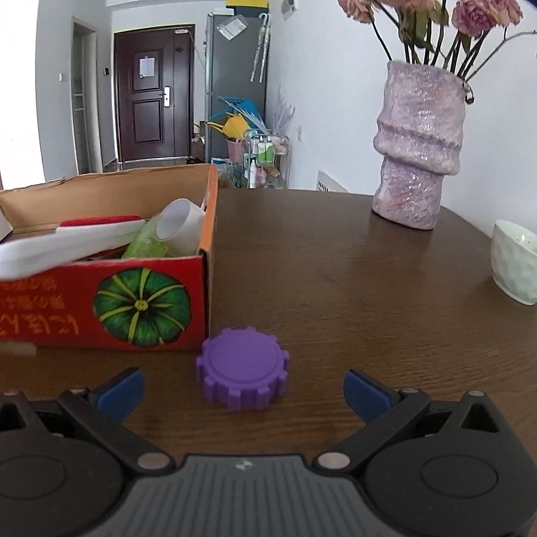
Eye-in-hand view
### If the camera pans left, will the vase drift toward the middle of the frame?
no

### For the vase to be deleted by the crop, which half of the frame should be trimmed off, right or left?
right

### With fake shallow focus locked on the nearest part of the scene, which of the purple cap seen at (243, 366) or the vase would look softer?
the vase

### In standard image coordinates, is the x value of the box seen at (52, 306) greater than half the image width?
no

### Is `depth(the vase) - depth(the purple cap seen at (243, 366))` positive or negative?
positive

